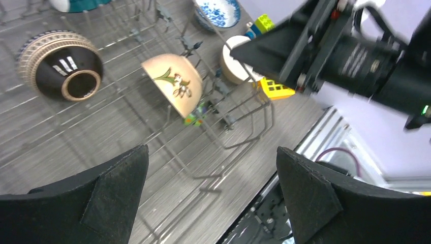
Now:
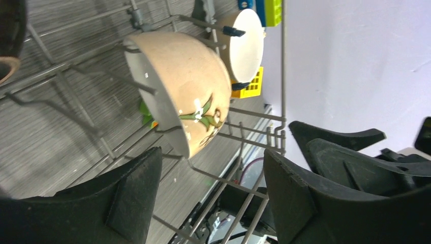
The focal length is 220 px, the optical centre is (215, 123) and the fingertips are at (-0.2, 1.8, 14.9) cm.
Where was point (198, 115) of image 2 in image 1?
[163, 77]
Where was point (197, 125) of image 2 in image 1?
[164, 82]
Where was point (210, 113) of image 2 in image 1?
[171, 75]
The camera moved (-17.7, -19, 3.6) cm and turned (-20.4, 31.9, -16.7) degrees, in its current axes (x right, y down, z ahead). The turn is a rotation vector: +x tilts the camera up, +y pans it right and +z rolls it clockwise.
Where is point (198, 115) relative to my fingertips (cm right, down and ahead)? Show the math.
In image 1: (163, 77)
Lens distortion: small
Corrected for the turn = (163, 77) rotated by (20.4, -31.9, 16.7) degrees = (6, -106)
Shift in y = -106 - 115 = -221 px
Pixels from centre = -106 - 123 = -229 px
Depth = (focal length * move down - pixels from centre * move ahead) / shift = (220 * (-19) - (-229) * 3.6) / (-221) = (-4180 - (-824.4)) / (-221) = -3355.6 / (-221) = 15.2 cm
Right of the camera = (x - centre x) * depth / focal length = (198 - 215) * 15.2 / 220 = -1.2 cm
Down from the camera = (y - centre y) * depth / focal length = (115 - 123) * 15.2 / 220 = -0.6 cm
From the fingertips = (right, down, depth) - fingertips = (-1.2, -0.6, 15.2) - (-0.2, 1.8, 14.9) = (-1.0, -2.4, 0.3) cm
Would the fingertips close on that exact spot? no
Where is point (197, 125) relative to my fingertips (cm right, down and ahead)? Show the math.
In image 1: (164, 82)
Lens distortion: small
Corrected for the turn = (164, 82) rotated by (20.4, -31.9, 16.7) degrees = (7, -96)
Shift in y = -96 - 125 = -221 px
Pixels from centre = -96 - 123 = -219 px
Depth = (focal length * move down - pixels from centre * move ahead) / shift = (220 * (-19) - (-219) * 3.6) / (-221) = (-4180 - (-788.4)) / (-221) = -3391.6 / (-221) = 15.3 cm
Right of the camera = (x - centre x) * depth / focal length = (197 - 215) * 15.3 / 220 = -1.3 cm
Down from the camera = (y - centre y) * depth / focal length = (125 - 123) * 15.3 / 220 = 0.1 cm
From the fingertips = (right, down, depth) - fingertips = (-1.3, 0.1, 15.3) - (-0.2, 1.8, 14.9) = (-1.1, -1.7, 0.4) cm
Would the fingertips close on that exact spot? maybe
